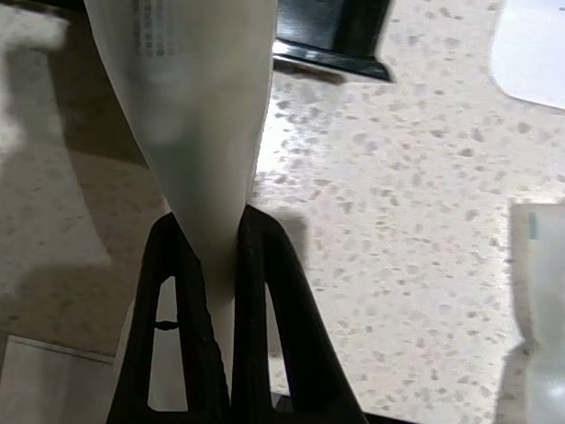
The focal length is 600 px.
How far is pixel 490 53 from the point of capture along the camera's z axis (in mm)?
230

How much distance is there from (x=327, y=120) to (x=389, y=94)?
23 mm

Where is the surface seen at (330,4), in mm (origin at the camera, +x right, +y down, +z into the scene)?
(14, -69, 209)

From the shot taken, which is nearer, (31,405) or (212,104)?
(212,104)

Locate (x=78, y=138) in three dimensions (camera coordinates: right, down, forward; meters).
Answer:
(-0.074, -0.027, 0.208)

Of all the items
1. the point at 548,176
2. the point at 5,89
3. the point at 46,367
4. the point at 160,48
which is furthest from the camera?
the point at 46,367

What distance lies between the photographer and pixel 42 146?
0.677ft

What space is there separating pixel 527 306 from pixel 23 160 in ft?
0.646

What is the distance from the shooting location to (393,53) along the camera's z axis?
0.737ft

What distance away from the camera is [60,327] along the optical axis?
0.708 ft

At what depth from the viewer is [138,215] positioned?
0.707 ft

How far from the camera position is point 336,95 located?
8.75 inches

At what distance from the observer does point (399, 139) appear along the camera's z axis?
0.748ft

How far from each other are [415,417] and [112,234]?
13.9 centimetres

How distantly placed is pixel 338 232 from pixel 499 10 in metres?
0.093

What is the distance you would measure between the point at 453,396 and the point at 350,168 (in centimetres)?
9.9

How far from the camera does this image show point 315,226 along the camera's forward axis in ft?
0.745

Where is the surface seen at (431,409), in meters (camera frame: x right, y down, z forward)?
(0.057, 0.078, 0.244)

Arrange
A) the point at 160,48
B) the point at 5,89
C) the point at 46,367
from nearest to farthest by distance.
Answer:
the point at 160,48
the point at 5,89
the point at 46,367

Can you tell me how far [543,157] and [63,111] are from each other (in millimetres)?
173

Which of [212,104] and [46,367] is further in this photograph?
[46,367]

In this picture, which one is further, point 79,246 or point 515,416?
point 515,416

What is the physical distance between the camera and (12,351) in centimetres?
104.3
